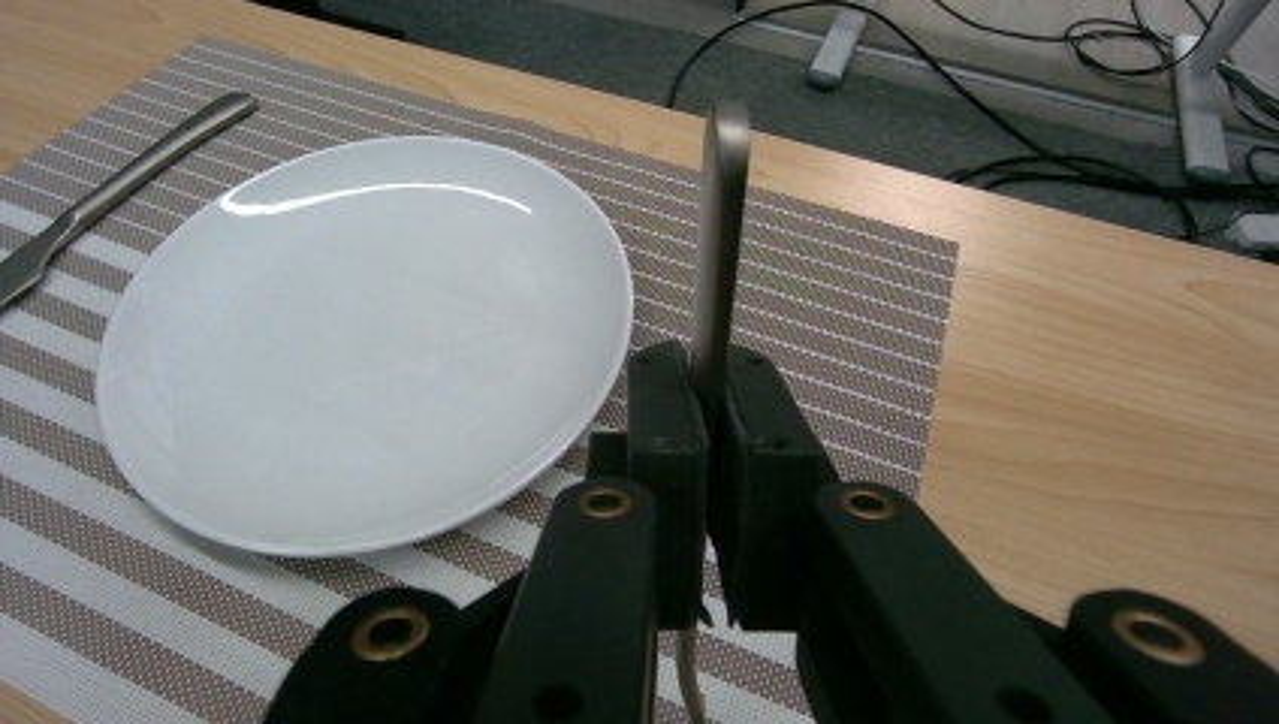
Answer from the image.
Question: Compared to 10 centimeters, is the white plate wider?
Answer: yes

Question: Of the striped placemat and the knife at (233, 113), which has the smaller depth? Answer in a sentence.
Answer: The striped placemat is closer.

